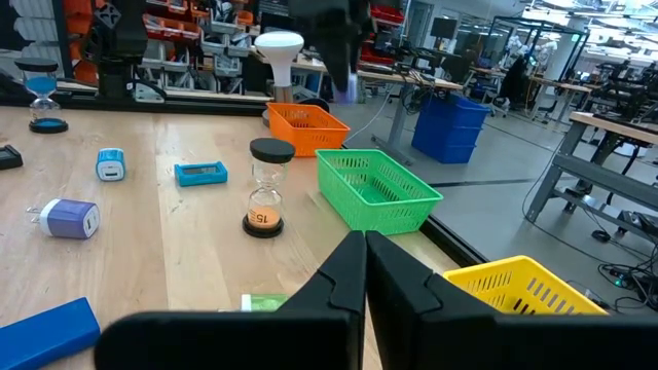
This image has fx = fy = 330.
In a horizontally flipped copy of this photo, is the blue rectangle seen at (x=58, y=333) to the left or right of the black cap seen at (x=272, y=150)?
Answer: Right.
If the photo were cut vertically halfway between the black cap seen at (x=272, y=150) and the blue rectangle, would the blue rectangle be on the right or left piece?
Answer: Left.
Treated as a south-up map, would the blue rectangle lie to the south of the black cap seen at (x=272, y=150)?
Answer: No.
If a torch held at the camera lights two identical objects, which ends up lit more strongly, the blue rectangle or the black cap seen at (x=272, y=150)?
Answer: The blue rectangle.
